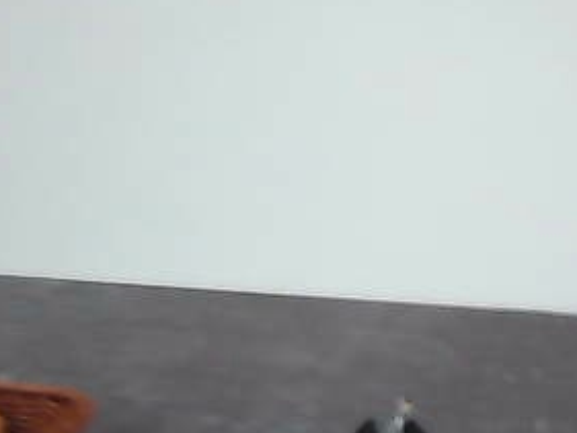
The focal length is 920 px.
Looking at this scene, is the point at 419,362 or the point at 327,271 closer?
the point at 419,362

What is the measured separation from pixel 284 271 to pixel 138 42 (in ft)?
0.78

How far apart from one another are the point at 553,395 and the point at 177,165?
0.40 meters

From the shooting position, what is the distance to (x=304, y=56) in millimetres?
775

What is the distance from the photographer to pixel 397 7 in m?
0.73

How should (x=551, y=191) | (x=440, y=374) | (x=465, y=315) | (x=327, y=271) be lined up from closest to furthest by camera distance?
1. (x=440, y=374)
2. (x=551, y=191)
3. (x=465, y=315)
4. (x=327, y=271)

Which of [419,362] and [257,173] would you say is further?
[257,173]

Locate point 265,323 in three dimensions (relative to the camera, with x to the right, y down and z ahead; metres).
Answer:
(-0.020, 0.093, 0.808)

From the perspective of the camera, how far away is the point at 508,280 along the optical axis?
784mm

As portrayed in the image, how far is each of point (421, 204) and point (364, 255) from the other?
0.07 metres

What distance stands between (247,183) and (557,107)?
281 millimetres

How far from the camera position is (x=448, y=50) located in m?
0.73

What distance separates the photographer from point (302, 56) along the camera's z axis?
2.546 feet

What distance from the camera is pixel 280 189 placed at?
0.83 metres

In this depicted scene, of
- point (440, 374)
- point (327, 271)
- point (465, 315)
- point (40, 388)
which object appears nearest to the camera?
point (40, 388)

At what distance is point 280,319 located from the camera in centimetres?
81.5

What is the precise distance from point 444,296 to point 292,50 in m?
0.25

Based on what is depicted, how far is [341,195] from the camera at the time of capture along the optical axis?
0.81 m

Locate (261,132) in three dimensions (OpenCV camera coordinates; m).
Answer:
(-0.023, -0.073, 0.814)

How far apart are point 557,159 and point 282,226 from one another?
0.833 feet

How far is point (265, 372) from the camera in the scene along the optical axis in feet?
2.37

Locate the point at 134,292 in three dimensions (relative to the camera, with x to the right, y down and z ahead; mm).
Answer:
(-146, 73, 900)

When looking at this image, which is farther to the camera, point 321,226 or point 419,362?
point 321,226
